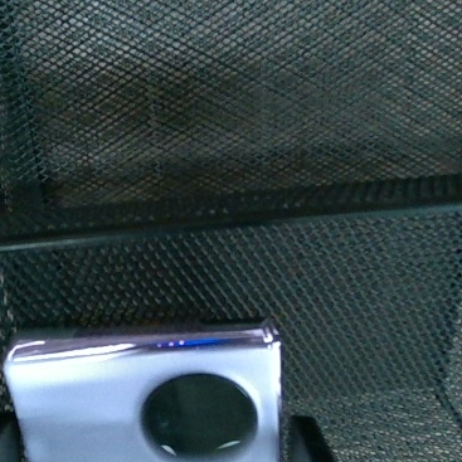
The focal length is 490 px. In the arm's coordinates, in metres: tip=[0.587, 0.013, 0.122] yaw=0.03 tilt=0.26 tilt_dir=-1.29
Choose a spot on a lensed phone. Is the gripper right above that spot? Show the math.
Lensed phone: at (145, 452)
Going straight down, the gripper lands at: (159, 428)
Gap right in the picture: about -0.005 m
Gap up in the picture: about 0.012 m, after correcting for the viewing angle (in raw pixels, the point is below the landing spot)
Picture right, in the arm's axes = (cos(yaw), sin(yaw)) = (cos(0.03), sin(0.03)) = (1.000, 0.030)
Picture up, in the arm's axes = (-sin(yaw), cos(yaw)) = (-0.030, 1.000)
Move = gap right * picture right + gap up * picture up = -0.005 * (1.000, 0.030) + 0.012 * (-0.030, 1.000) = (-0.005, 0.012) m
New position = tip + move = (0.587, 0.013) + (-0.005, 0.012) = (0.582, 0.025) m
Length of the move = sqrt((-0.005)^2 + 0.012^2) = 0.013 m
Lined up (within 0.02 m)? 0.013 < 0.02, so yes
